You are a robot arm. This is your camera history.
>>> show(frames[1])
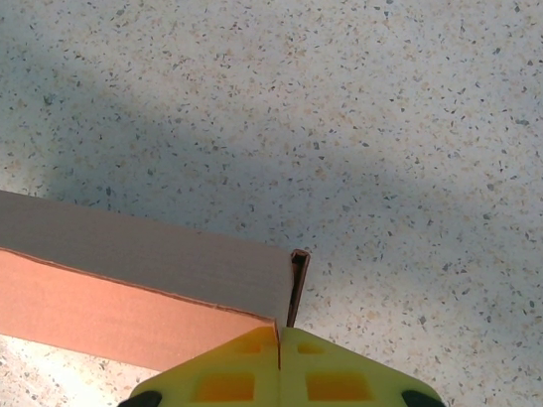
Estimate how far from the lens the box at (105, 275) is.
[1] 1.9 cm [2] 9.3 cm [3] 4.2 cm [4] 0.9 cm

[2]

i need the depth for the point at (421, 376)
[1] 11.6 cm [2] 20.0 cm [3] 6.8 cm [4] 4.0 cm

[2]

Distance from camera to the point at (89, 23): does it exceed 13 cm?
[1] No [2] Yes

[2]

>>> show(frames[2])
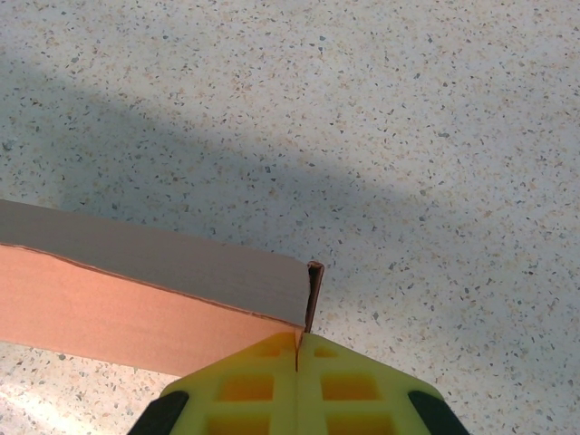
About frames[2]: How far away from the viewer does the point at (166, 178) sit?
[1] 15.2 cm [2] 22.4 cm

[2]

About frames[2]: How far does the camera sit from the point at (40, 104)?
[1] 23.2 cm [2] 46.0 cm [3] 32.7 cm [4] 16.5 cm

[1]

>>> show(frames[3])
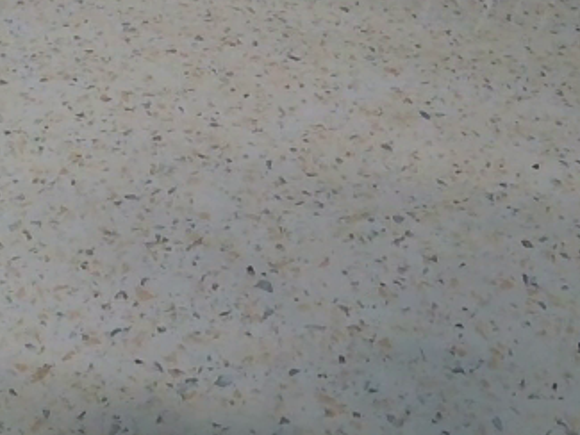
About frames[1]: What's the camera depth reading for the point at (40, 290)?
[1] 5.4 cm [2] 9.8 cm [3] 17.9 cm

[2]

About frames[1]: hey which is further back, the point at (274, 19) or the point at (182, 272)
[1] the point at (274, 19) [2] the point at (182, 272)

[1]

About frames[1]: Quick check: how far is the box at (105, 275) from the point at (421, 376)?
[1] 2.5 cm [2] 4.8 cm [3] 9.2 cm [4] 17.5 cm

[4]

